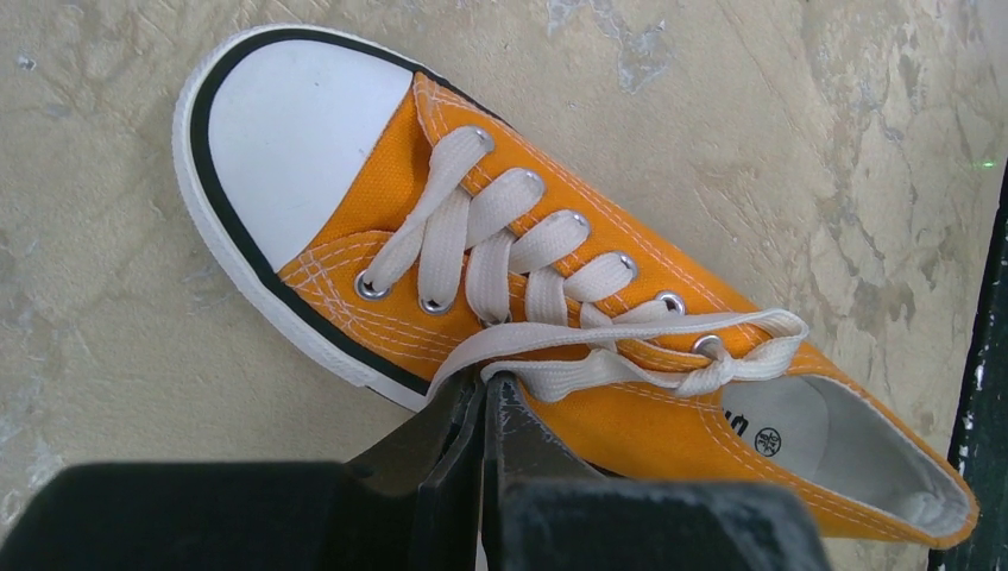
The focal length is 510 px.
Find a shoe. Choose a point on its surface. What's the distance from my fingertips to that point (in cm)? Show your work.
Where the fingertips would meet: pixel (485, 377), depth ≈ 14.8 cm
Shoe: pixel (421, 249), depth ≈ 12.7 cm
Forward = object depth − fingertip depth = 12.7 − 14.8 = -2.1 cm
Right of the fingertips ≈ -1.5 cm
Down from the fingertips ≈ -3.5 cm
Distance = √(forward² + right² + down²) = √((-2.1)² + (-1.5)² + (-3.5)²) = 4.3 cm
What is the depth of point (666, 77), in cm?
21.0
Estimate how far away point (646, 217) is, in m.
0.205
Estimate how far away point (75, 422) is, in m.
0.138
